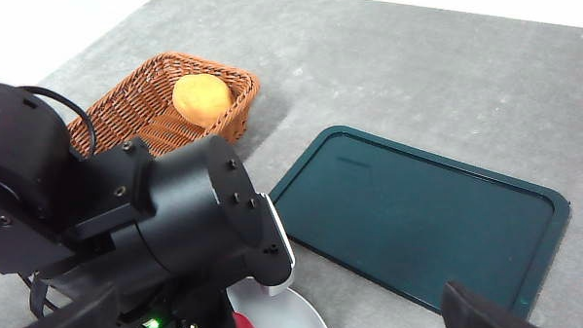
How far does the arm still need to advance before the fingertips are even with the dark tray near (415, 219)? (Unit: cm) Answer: 28.5 cm
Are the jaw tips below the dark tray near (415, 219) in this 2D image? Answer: yes
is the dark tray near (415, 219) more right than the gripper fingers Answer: yes
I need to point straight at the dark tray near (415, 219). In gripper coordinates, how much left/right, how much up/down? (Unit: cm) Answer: 13.2 cm to the right, 10.9 cm down
